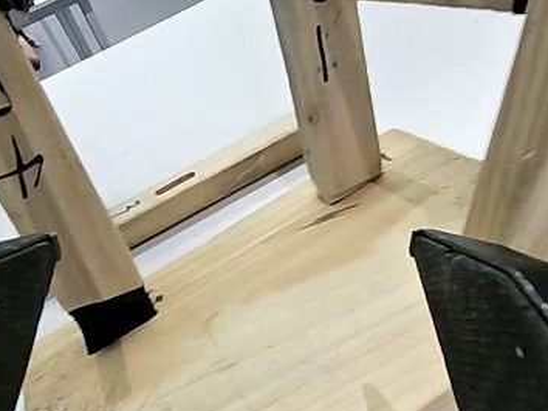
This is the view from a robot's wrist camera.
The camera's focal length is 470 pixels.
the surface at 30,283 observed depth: 8.5 cm.
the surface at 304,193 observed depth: 26.2 cm.
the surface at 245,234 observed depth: 24.9 cm.
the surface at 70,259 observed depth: 20.1 cm.
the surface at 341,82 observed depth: 22.5 cm.
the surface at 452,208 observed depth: 22.2 cm.
